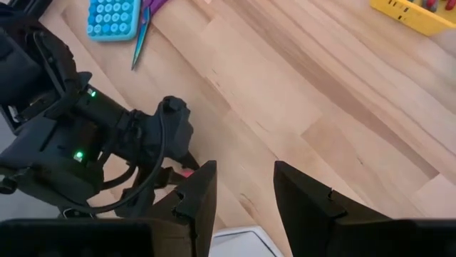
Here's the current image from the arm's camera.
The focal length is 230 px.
How far must the end effector move forward until its tips are level with the yellow bin near column 428, row 22? A rough figure will do.

20 centimetres

In tool terms, how much left/right and up/down until the tool tip points at the yellow bin near column 428, row 22? A rough figure will do.

right 23 centimetres, up 8 centimetres

